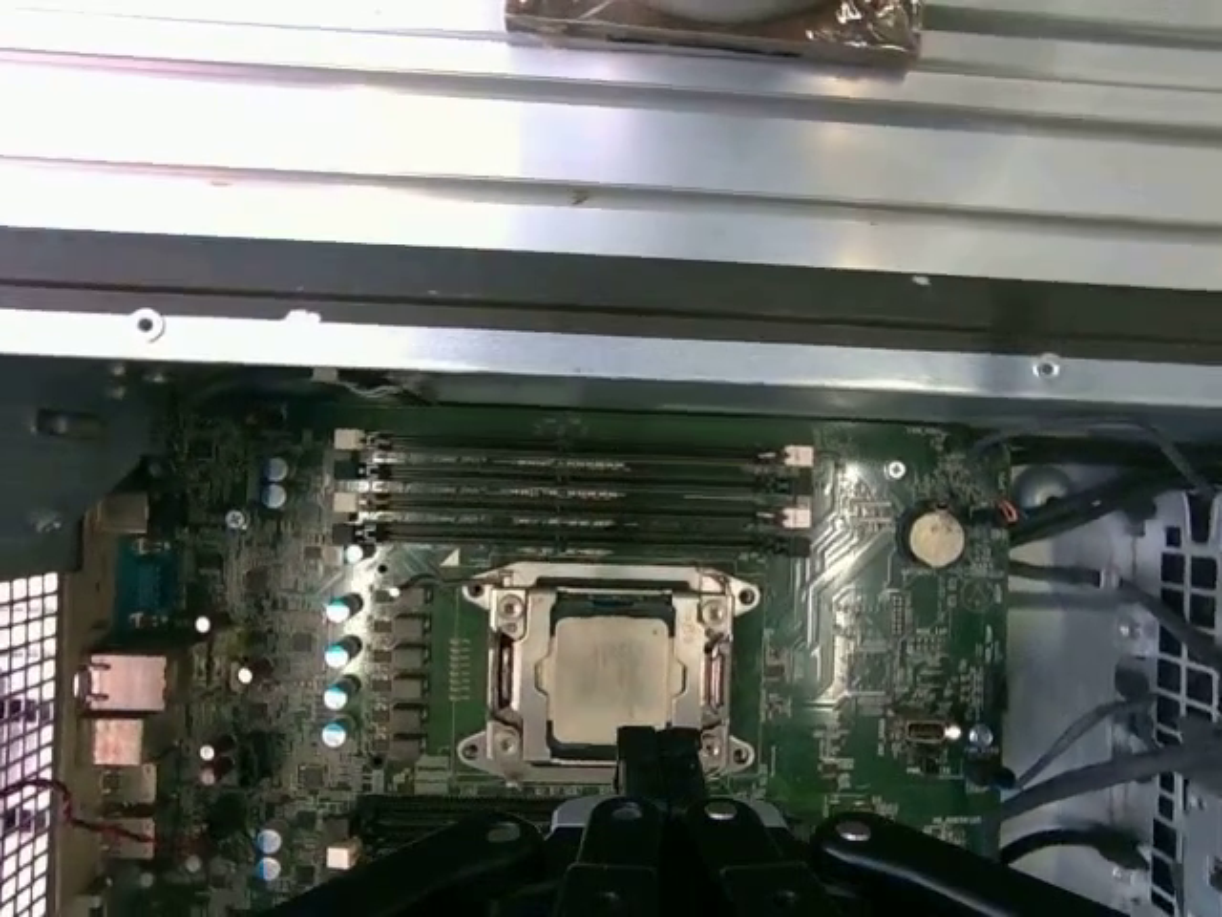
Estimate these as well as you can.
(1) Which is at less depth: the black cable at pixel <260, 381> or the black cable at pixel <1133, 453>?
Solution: black cable at pixel <260, 381>
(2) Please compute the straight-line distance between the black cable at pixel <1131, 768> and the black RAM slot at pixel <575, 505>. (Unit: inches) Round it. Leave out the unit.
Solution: 7
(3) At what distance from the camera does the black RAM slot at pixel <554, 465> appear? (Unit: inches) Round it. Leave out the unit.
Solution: 10
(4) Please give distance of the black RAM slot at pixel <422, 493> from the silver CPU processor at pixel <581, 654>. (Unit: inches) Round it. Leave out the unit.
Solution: 3
